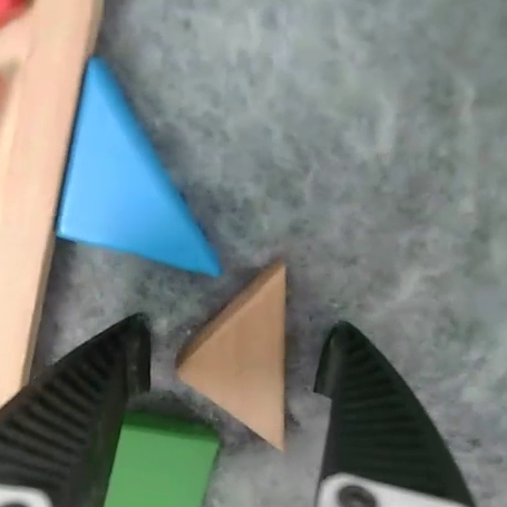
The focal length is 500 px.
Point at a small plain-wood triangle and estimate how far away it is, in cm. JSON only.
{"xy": [243, 364], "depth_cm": 11.0}
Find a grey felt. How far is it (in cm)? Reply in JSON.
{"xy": [357, 129], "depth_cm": 10.2}
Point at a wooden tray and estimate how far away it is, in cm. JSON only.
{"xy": [49, 186], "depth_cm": 10.0}
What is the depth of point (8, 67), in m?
0.10
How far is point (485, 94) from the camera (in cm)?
10.0
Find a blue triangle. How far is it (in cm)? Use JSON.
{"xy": [117, 191], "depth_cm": 9.9}
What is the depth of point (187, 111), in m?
0.10
